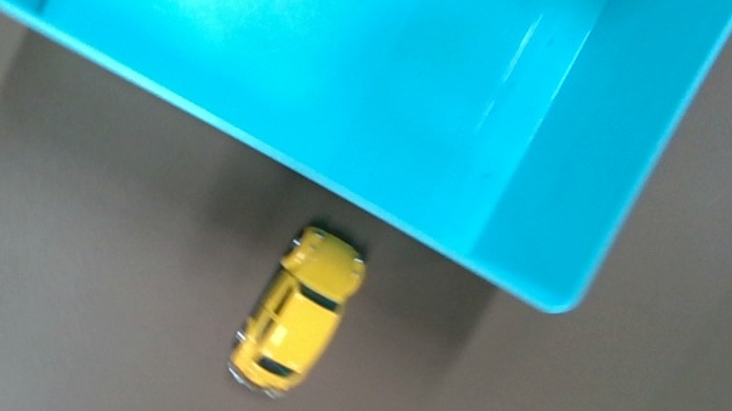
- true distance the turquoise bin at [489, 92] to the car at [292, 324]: 20 centimetres
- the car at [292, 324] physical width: 5 centimetres
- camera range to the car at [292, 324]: 34 centimetres
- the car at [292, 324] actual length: 11 centimetres
